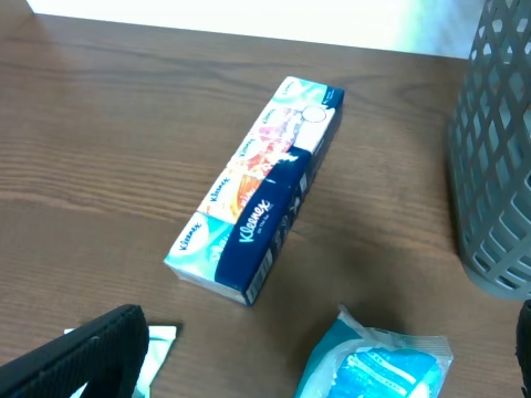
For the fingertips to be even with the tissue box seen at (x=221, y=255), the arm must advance 0.18 metres.
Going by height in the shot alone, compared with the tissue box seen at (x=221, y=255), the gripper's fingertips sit lower.
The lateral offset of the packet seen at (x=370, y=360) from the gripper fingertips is 0.04 metres to the right.
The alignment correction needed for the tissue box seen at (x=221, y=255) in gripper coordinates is 0.08 metres to the left and 0.10 metres down.
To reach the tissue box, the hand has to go left.
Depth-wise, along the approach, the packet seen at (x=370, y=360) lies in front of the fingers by 0.10 metres.
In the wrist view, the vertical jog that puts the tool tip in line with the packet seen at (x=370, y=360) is 0.13 metres down.
